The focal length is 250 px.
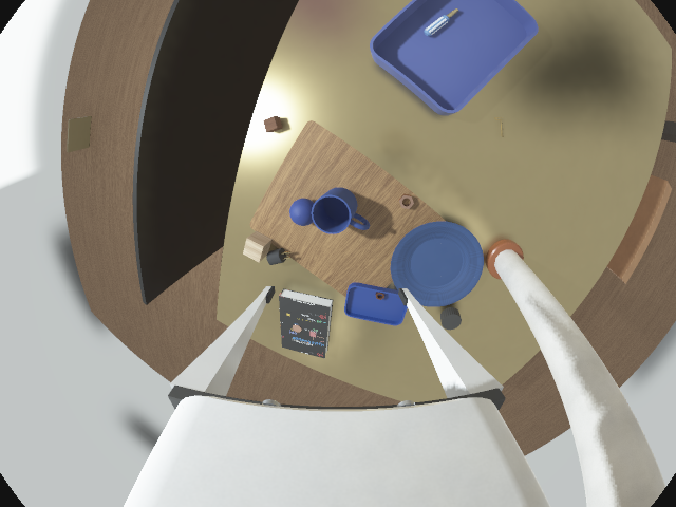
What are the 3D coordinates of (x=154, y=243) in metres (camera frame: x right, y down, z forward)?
(-0.566, -0.031, 0.630)

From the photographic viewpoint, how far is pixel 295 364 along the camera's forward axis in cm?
219.0

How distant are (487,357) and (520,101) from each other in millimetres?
655

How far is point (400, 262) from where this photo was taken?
516 millimetres

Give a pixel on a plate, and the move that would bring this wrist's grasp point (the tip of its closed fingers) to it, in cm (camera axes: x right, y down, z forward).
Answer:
(437, 263), offset (21.5, -0.1, 35.7)

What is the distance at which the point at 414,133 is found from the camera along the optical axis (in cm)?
41.4

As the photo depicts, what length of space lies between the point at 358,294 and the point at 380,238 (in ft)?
0.49

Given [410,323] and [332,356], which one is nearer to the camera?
[410,323]

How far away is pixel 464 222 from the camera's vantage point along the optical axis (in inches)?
18.21

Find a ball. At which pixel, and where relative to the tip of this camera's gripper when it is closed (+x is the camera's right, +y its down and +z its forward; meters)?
[301, 211], offset (-0.069, -0.102, 0.320)

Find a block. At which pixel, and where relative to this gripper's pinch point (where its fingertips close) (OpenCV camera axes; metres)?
(273, 124), offset (-0.126, -0.276, 0.284)

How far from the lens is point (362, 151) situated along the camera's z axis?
1.478 feet

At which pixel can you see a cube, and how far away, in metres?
(257, 246), 0.539 metres

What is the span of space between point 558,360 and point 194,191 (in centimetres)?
96.6

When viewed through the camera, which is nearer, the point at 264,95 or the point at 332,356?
the point at 264,95

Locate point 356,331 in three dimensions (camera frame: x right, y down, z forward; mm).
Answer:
(49, 206, 641)

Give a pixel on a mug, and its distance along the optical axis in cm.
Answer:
(337,211), 50.9 cm

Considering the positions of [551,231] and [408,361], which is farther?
[408,361]

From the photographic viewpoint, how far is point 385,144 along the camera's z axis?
0.43m

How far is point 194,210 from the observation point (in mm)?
780

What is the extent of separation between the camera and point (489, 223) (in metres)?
0.45

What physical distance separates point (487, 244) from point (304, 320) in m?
0.47

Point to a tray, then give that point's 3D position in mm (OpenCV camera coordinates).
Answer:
(372, 306), at (83, 129, 592)
